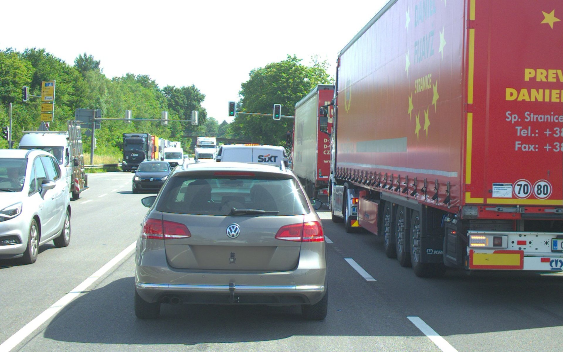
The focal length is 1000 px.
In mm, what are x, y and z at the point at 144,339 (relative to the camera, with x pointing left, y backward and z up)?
(1118, -8301, -1373)

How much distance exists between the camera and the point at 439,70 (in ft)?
39.4

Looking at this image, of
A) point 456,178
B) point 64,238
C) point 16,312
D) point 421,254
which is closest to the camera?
point 16,312

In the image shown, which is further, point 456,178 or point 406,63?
point 406,63

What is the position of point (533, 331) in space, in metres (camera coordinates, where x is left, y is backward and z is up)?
(-2.36, -9.33, -1.47)

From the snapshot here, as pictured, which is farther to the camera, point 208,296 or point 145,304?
point 145,304

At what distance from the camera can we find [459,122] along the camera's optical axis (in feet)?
35.0

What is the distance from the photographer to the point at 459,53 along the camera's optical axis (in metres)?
10.6

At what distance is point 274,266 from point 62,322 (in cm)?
211

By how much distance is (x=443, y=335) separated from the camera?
877 cm

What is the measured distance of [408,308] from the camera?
10322mm

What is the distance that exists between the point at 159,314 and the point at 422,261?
202 inches

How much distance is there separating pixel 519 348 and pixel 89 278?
6.00 m

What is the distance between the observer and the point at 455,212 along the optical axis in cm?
1096

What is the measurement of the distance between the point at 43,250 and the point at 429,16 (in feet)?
21.2

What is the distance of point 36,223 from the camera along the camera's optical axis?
46.7 feet

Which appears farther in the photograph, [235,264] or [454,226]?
[454,226]

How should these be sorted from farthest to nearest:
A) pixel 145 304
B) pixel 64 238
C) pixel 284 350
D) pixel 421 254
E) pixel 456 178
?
pixel 64 238, pixel 421 254, pixel 456 178, pixel 145 304, pixel 284 350

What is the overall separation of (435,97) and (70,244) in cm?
794

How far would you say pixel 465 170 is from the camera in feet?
33.7

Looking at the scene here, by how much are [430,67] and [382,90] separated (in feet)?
15.1

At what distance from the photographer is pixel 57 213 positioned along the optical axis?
1506cm

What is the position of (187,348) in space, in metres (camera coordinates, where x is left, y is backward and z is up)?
(0.73, -7.97, -1.39)
